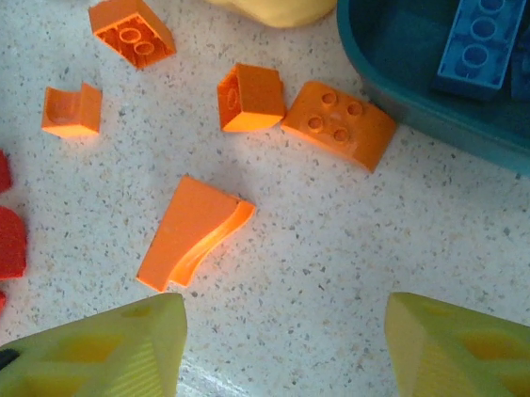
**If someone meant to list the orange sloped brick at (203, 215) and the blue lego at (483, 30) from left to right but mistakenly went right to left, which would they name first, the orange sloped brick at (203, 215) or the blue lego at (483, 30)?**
the blue lego

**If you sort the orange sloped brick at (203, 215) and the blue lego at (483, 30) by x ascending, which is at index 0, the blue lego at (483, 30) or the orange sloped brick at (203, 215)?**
the orange sloped brick

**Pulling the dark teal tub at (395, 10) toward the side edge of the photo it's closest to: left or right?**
right

